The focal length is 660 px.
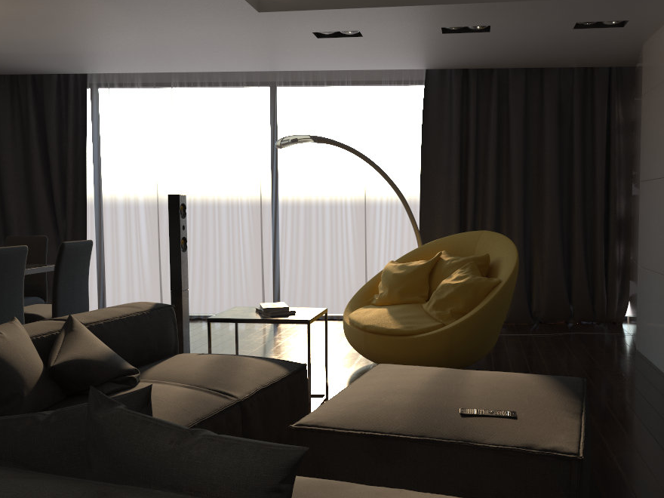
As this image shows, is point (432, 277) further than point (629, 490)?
Yes

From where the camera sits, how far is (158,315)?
362 cm

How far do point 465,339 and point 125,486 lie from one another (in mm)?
3167

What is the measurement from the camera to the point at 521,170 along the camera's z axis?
20.8 feet

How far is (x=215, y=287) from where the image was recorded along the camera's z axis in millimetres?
7207

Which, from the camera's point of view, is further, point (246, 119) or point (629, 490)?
point (246, 119)

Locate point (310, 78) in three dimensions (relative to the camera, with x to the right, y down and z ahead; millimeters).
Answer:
(-214, -1755, 6910)

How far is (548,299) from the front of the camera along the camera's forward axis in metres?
6.48

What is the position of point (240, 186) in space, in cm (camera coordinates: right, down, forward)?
(-95, -65, 702)

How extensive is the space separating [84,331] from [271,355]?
2.59 metres

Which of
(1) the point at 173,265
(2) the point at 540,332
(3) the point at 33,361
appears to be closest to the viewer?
(3) the point at 33,361

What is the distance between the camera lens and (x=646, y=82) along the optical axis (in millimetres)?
5098

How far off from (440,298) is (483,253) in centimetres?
70

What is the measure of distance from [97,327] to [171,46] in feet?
10.2

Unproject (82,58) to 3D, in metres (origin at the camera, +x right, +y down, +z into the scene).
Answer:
(-2.17, -1.67, 6.05)

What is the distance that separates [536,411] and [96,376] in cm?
173

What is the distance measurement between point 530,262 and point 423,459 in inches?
182

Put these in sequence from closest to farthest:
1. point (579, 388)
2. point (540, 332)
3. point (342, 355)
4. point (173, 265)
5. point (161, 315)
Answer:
1. point (579, 388)
2. point (161, 315)
3. point (173, 265)
4. point (342, 355)
5. point (540, 332)

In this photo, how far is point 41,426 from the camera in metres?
1.47

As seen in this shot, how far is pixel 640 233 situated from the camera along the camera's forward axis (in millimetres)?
5225

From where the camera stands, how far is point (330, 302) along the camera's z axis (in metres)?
7.06

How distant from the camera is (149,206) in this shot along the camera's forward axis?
7.19 metres

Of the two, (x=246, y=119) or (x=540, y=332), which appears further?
(x=246, y=119)
